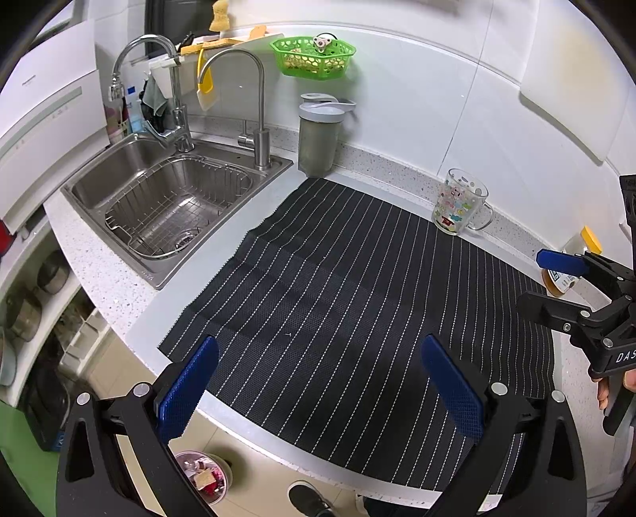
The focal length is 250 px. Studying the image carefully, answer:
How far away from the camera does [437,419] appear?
0.233m

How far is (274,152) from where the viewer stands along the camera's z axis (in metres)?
0.550

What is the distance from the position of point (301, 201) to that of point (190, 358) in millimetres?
387

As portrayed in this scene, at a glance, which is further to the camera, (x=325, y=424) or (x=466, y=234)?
(x=466, y=234)

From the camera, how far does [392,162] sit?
1.546 ft

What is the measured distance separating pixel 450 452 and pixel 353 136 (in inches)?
23.16

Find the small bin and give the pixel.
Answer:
[205, 475]

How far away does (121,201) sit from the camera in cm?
43.4

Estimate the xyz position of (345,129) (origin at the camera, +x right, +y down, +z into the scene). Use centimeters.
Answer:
(5.4, -30.3, 47.1)

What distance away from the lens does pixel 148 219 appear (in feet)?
1.717

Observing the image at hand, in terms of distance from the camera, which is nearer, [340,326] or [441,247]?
[340,326]

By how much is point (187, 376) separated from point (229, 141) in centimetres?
67.2

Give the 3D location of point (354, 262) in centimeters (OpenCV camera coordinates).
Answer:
(5.0, -1.0, 36.3)

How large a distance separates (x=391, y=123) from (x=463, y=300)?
36.2cm

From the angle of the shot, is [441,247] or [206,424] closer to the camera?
[441,247]

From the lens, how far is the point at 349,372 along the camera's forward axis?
266 mm

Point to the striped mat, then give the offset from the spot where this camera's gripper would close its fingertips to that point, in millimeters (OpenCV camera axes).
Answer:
(338, 278), offset (25, -21, 209)

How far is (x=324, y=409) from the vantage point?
0.779ft

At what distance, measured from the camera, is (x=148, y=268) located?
12.51 inches
